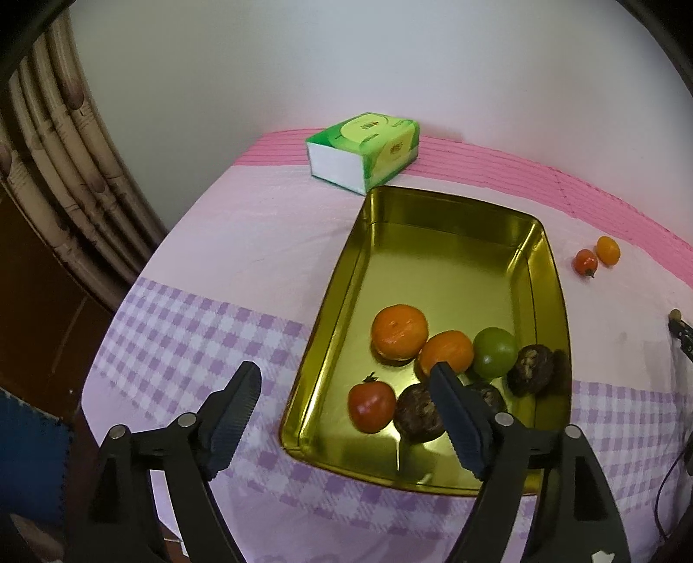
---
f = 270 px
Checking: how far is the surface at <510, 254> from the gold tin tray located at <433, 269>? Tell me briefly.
Approximately 3.6 inches.
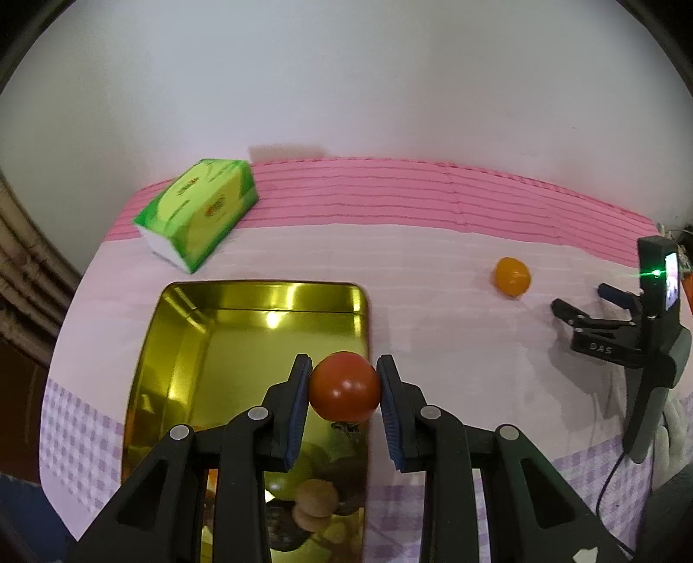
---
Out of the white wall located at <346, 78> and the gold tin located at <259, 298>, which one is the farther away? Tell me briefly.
the white wall
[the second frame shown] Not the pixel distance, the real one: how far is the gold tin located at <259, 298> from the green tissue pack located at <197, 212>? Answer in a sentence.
I get 4.8 inches.
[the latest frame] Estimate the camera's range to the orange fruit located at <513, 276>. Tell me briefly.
Somewhere near 8.3 inches.
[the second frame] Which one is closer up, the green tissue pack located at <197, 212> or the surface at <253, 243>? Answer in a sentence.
The green tissue pack located at <197, 212> sits closer.
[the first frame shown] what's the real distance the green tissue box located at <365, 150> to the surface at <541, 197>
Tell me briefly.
Just about 10.5 inches.
